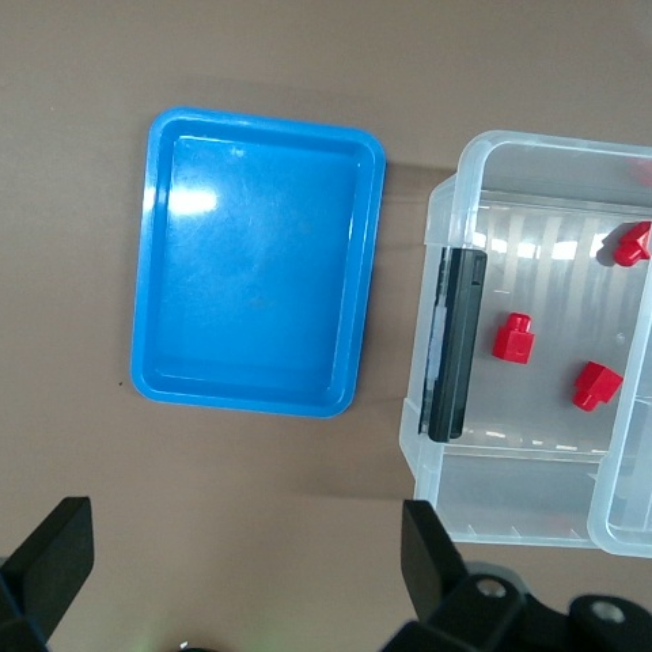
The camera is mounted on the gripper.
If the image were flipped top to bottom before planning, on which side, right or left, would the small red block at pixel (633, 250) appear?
Right.
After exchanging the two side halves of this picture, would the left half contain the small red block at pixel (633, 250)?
Yes.
